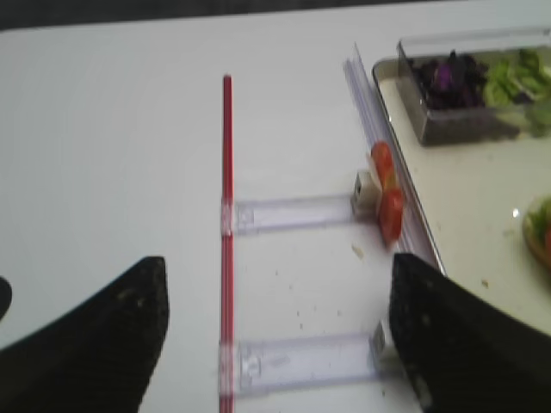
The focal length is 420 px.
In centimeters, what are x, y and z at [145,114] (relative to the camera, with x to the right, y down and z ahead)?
(-16.1, -8.8, 52.2)

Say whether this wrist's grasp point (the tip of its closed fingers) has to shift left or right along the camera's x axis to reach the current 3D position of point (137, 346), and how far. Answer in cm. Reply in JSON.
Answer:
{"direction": "left", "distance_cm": 3.3}

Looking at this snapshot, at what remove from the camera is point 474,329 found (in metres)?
0.077

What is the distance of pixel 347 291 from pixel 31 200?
33.6cm

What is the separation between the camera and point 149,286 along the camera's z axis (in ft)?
0.343

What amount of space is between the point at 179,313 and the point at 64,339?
301mm

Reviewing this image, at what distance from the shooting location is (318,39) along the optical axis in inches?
23.98

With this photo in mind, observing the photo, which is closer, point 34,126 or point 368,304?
point 368,304

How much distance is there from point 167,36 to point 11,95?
22.3 cm

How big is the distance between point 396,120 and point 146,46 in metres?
0.370

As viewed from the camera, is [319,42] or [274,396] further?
[319,42]

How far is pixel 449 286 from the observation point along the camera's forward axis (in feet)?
0.311

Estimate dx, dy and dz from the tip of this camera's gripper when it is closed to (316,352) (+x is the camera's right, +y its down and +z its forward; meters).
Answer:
(0.031, 0.104, 0.216)

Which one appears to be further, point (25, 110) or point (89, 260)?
point (25, 110)

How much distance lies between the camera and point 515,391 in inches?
2.42

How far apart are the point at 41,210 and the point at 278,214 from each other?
0.796ft

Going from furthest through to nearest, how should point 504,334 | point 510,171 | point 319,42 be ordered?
1. point 319,42
2. point 510,171
3. point 504,334

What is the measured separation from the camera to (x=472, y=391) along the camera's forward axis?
2.94 inches

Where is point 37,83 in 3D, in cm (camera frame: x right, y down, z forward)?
(-31.9, -13.7, 56.8)

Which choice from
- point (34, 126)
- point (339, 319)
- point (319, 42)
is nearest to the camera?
point (339, 319)

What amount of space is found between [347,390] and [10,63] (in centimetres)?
60.7

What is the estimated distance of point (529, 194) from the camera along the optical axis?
0.422 meters

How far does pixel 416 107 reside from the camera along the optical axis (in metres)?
0.473

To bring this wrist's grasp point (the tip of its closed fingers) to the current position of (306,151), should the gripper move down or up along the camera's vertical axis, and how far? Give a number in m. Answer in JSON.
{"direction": "up", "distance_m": 0.068}

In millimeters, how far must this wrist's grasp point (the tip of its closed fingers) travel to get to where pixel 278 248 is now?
278

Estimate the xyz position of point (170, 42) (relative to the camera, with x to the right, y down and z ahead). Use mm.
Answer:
(-155, -210, 617)

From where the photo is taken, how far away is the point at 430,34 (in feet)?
1.989
